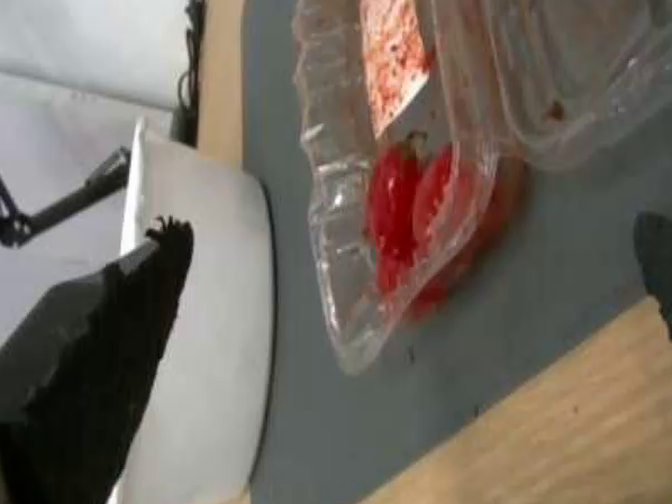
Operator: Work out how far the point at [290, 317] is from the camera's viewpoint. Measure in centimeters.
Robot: I'd estimate 35.4 centimeters.
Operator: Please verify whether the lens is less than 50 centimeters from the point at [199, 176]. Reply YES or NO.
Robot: YES
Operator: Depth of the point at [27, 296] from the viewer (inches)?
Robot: 41.4 inches, roughly.
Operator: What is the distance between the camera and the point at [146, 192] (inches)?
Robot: The camera is 13.2 inches from the point at [146, 192].
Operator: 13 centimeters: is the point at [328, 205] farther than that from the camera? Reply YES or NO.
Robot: YES
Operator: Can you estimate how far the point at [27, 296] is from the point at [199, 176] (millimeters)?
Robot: ~839 millimeters
